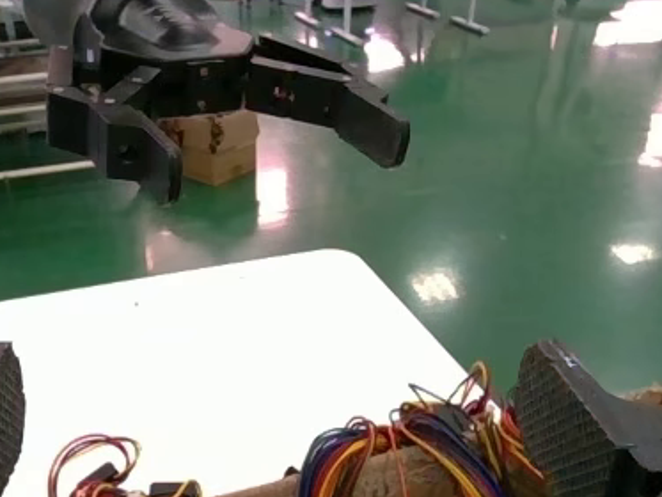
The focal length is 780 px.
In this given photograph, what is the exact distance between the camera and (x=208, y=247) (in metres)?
2.561

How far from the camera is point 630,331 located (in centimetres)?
224.7

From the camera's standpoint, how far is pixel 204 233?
8.690 feet

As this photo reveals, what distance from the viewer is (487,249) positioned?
2.652m

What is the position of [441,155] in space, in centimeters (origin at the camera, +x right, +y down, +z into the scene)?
(44.2, -38.0, 338.2)

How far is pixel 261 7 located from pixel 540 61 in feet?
7.036

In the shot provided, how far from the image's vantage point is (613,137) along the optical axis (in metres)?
3.629

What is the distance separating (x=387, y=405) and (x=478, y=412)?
1.436ft

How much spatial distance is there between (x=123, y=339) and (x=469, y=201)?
85.10 inches

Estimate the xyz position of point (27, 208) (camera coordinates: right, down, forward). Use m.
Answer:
(-1.118, -0.151, 2.751)

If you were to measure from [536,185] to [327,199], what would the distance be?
2.665ft

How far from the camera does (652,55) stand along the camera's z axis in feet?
15.695

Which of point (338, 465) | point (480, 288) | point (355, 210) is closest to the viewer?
point (338, 465)

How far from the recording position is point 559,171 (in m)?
3.259

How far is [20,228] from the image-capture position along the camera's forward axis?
8.565ft

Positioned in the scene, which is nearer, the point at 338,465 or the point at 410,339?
the point at 338,465

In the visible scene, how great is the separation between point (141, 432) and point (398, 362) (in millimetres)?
330

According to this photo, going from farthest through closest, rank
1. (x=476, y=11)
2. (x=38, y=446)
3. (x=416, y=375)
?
1. (x=476, y=11)
2. (x=416, y=375)
3. (x=38, y=446)

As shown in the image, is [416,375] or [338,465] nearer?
[338,465]

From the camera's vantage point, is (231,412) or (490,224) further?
(490,224)

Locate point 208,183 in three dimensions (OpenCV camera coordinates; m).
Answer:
(-0.485, -0.251, 3.030)

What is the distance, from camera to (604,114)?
12.729 ft

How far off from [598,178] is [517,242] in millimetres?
715
